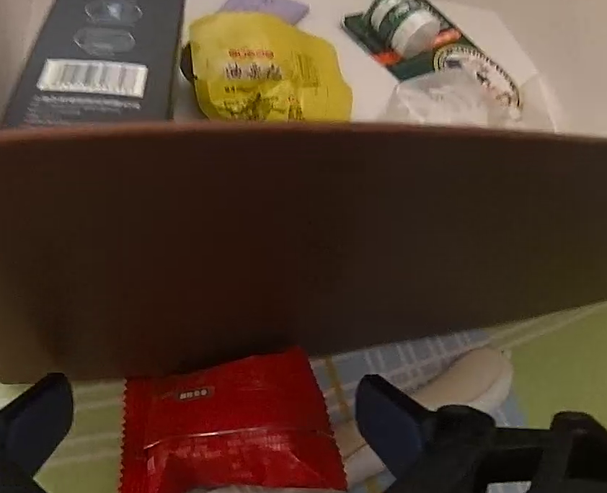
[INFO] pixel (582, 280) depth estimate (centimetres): 20.3
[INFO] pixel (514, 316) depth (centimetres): 22.0
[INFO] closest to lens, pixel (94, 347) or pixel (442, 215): pixel (442, 215)
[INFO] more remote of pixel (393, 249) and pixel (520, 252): pixel (520, 252)
